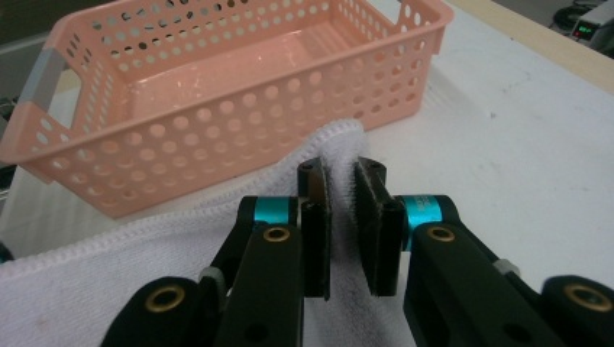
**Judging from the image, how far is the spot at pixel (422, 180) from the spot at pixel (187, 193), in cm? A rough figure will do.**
Straight line: 18 centimetres.

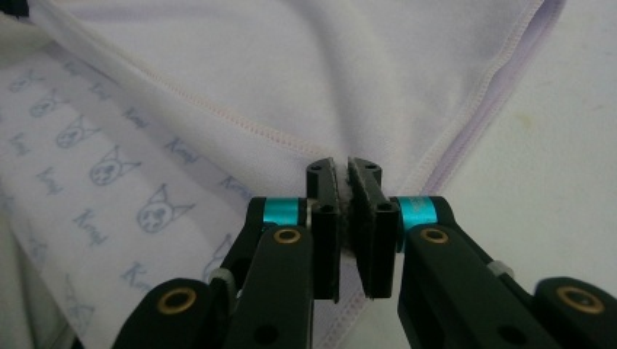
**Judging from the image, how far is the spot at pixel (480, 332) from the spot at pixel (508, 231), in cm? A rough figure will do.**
Straight line: 10 centimetres.

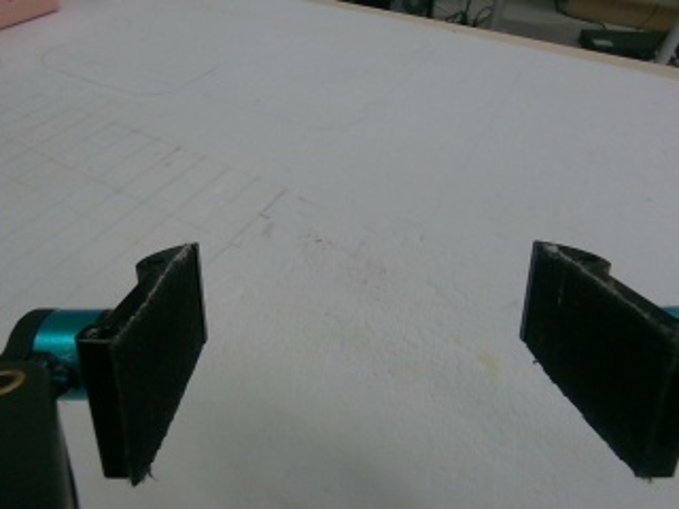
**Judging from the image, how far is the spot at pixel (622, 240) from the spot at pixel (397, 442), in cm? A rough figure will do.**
Straight line: 15 centimetres.

